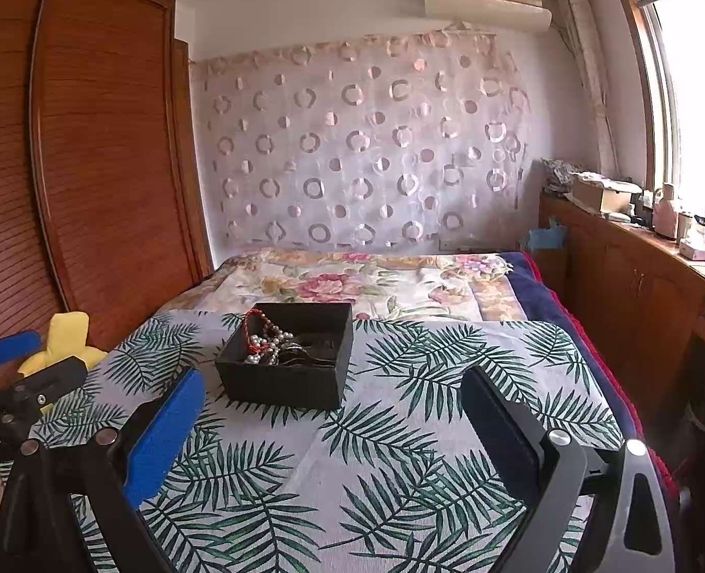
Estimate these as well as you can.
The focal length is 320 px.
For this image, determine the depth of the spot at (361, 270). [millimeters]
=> The spot at (361, 270) sits about 1381 millimeters away.
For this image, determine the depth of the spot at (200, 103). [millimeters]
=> The spot at (200, 103) sits about 1881 millimeters away.
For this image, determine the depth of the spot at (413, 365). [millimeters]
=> The spot at (413, 365) sits about 359 millimeters away.
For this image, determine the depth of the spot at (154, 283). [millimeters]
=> The spot at (154, 283) sits about 1102 millimeters away.
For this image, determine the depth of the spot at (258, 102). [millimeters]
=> The spot at (258, 102) sits about 1862 millimeters away.
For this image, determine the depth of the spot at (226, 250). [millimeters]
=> The spot at (226, 250) sits about 2344 millimeters away.
